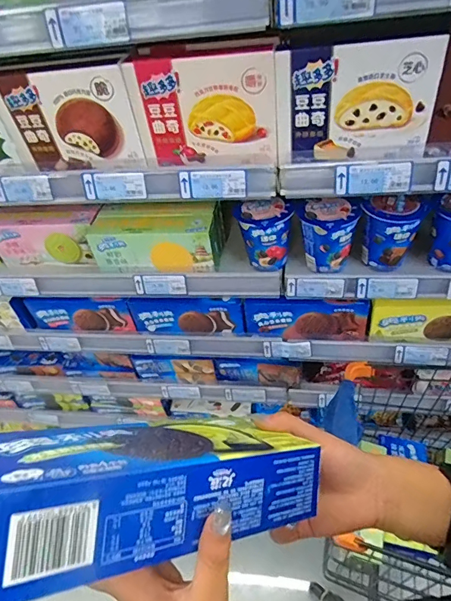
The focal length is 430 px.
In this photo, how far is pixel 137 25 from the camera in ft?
1.511

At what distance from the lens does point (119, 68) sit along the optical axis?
0.520m

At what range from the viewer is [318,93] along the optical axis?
0.509m

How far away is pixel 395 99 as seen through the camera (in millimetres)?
503

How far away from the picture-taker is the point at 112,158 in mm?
610

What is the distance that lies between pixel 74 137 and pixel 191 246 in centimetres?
23.3

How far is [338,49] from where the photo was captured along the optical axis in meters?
0.469

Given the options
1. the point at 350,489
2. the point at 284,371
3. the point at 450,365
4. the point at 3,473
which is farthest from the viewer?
the point at 284,371

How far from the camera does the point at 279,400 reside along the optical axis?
38.74 inches

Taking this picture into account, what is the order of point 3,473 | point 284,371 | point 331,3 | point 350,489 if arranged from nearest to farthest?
point 3,473, point 350,489, point 331,3, point 284,371

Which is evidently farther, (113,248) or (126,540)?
(113,248)

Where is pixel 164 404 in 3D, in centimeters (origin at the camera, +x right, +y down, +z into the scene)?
(-15.9, 27.1, 111.1)

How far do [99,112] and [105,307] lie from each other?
40.1 centimetres

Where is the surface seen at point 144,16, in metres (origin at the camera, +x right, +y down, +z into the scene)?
(-0.087, -0.305, 0.457)

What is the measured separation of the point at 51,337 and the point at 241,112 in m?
0.648

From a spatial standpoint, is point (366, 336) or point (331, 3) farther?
point (366, 336)

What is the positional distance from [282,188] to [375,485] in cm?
39.7

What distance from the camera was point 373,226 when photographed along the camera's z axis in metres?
0.651

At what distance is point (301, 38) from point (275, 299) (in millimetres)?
406

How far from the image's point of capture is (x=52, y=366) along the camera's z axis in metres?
1.061

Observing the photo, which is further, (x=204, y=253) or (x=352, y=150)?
(x=204, y=253)

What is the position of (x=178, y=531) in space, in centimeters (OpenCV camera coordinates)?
(-2.5, 12.4, 22.8)

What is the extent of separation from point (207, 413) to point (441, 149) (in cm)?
82.1
